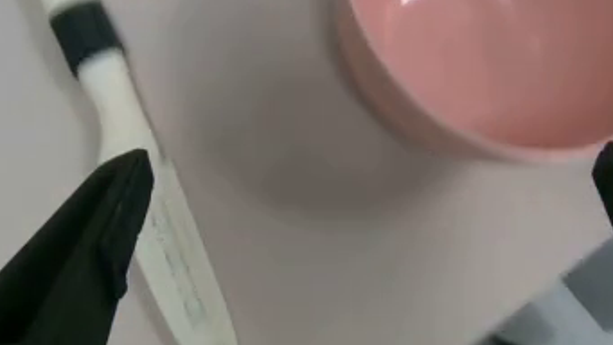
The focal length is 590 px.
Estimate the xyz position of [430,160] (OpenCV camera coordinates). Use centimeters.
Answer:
(6.1, -0.5, 28.5)

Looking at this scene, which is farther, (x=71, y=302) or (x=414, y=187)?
(x=414, y=187)

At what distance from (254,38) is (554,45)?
0.148m

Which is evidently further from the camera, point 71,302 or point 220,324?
point 220,324

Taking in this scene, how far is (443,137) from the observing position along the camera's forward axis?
22.0 cm

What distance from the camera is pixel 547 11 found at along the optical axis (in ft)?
0.953

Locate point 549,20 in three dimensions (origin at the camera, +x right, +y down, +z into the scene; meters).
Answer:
(0.122, -0.076, 0.290)

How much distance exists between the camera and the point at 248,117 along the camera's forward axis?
10.66 inches

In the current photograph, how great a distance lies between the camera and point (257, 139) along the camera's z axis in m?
0.269

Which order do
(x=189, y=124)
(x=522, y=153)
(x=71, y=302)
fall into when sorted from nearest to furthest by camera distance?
(x=71, y=302), (x=522, y=153), (x=189, y=124)

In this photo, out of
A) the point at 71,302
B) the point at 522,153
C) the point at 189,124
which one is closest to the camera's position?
the point at 71,302

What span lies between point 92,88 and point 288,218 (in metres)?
0.099

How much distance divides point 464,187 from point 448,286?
50 mm

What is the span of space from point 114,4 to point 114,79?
0.043m

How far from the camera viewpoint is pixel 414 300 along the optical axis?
265mm

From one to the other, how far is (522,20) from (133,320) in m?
0.235

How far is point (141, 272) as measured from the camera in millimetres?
242

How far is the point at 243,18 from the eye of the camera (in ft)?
0.930

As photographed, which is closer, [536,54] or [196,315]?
[196,315]

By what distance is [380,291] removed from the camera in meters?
0.263

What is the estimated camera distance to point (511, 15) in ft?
0.986

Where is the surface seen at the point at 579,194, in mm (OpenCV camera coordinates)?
(143, 12, 298)

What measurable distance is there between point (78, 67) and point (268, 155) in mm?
88
